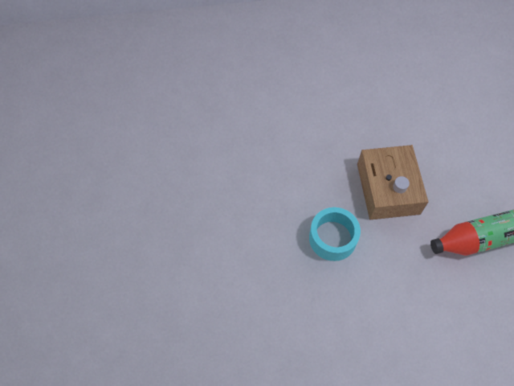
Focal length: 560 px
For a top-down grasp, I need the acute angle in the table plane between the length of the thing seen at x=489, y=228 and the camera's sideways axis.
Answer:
About 15 degrees
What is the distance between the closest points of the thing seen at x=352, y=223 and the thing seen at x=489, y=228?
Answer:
About 14.4 cm
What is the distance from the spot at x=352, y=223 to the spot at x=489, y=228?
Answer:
About 26.8 cm
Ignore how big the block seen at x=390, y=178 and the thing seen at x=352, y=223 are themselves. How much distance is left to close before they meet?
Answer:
About 4.1 cm
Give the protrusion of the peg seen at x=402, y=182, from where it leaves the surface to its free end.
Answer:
About 2.0 cm
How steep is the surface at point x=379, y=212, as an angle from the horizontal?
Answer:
About 90 degrees
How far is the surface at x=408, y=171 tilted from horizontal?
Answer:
About 0 degrees
